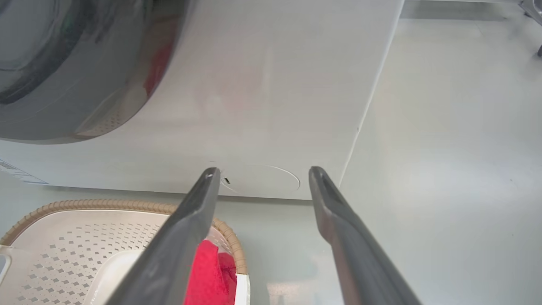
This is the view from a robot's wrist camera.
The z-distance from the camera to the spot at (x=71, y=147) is 29.5 centimetres.
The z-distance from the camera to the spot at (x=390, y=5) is 14.3 centimetres.
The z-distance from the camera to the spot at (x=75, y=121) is 20.2 centimetres.
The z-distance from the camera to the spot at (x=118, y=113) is 19.9 centimetres.
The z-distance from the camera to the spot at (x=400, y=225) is 37.1 centimetres.
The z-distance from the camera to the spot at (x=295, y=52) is 17.2 centimetres.
